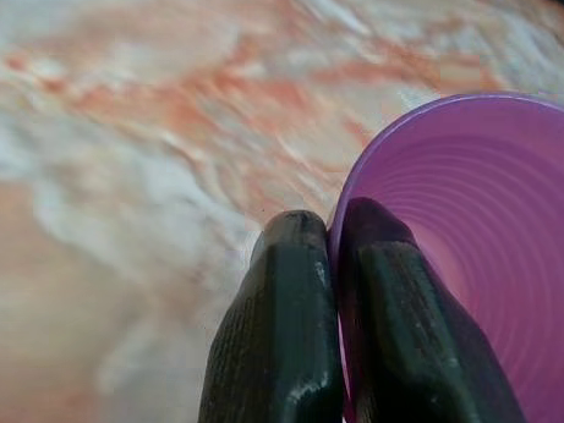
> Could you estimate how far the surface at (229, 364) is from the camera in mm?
As far as I can tell, the surface at (229, 364) is 63 mm from the camera.
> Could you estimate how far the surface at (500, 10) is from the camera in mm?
As far as I can tell, the surface at (500, 10) is 597 mm from the camera.
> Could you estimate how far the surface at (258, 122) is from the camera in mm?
As far as I can tell, the surface at (258, 122) is 281 mm from the camera.
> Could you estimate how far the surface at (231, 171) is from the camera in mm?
As far as I can tell, the surface at (231, 171) is 248 mm from the camera.
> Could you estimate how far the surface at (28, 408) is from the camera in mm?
As far as I can tell, the surface at (28, 408) is 153 mm from the camera.
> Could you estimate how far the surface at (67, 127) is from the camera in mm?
As far as I can tell, the surface at (67, 127) is 229 mm from the camera.
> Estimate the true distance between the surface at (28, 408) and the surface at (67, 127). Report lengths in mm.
The distance from the surface at (28, 408) to the surface at (67, 127) is 125 mm.
